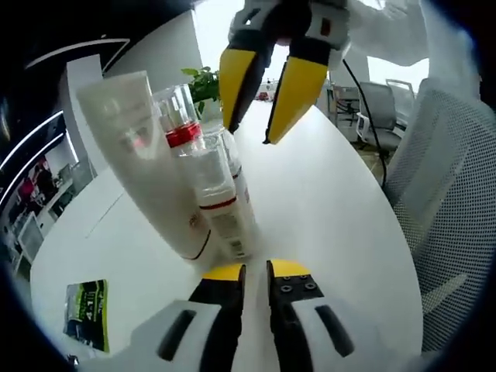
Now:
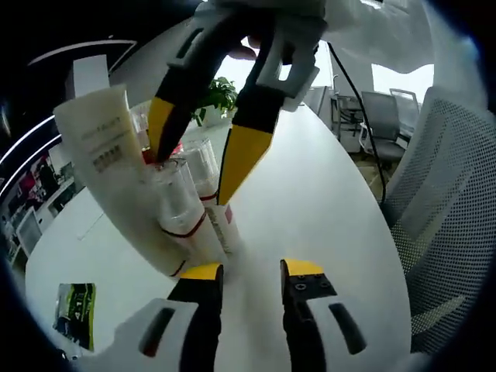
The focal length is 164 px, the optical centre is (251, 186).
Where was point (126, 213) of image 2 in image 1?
[154, 195]
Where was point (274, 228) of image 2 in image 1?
[287, 210]
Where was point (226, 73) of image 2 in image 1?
hidden
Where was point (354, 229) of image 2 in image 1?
[361, 209]
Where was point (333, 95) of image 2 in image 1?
[329, 86]
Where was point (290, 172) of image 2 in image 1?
[296, 159]
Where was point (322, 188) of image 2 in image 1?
[327, 173]
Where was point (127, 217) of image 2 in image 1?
[154, 199]
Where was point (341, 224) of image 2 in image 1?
[349, 204]
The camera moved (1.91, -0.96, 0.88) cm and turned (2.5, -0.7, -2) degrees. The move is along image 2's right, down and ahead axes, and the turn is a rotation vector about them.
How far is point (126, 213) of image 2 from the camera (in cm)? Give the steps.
Match in image 1: (154, 195)
Lens distortion: too large to triangulate
Depth: about 8.0 cm
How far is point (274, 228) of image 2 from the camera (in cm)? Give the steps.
Match in image 1: (287, 210)
Lens distortion: small
Without the rotation = (287, 210) rotated by (-2.5, 0.7, 2) degrees = (288, 219)
Parallax in x = 288 - 274 = 14 px
Pixels from centre = 288 - 251 = 37 px
Depth = (focal length * move right - pixels from centre * move ahead) / parallax = (164 * 1.91 - 37 * 0.88) / 14 = (313.24 - 32.56) / 14 = 280.68 / 14 = 20.0 cm
